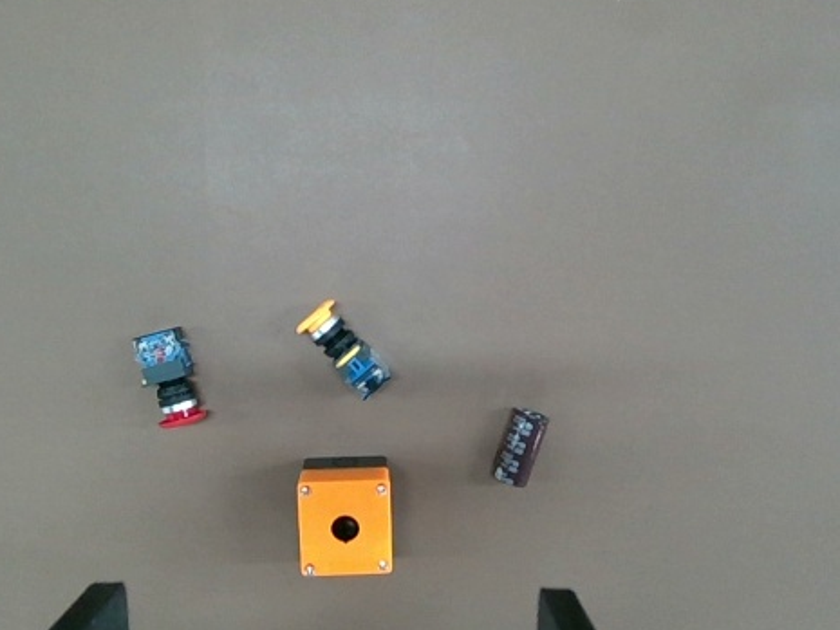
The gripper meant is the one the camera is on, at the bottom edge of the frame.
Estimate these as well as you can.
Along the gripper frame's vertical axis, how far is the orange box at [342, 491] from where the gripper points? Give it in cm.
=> 9 down
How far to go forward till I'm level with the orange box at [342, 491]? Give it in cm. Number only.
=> 37
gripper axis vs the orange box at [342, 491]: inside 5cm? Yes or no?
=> no
